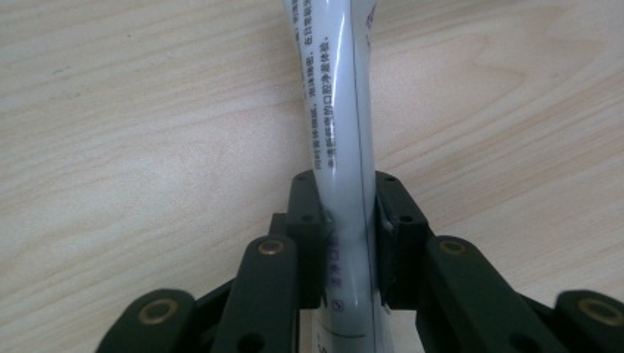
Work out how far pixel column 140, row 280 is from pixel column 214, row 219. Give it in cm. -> 3.6 centimetres or so.
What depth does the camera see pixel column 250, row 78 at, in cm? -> Around 12.9 centimetres.
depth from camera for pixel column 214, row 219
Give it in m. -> Maybe 0.125 metres.
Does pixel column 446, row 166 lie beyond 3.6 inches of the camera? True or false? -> True.
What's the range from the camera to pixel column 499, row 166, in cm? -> Somewhere near 13.8 centimetres.
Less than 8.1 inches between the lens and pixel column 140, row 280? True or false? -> True.
